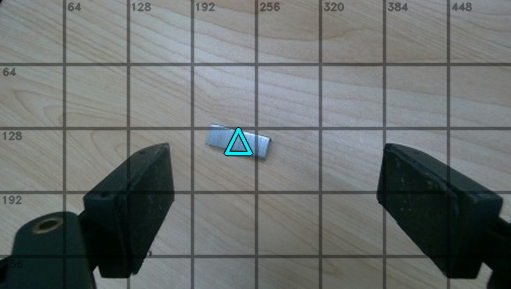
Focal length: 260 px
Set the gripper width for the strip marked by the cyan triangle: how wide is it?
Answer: Around 12 millimeters
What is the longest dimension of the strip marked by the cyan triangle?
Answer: Around 37 millimeters
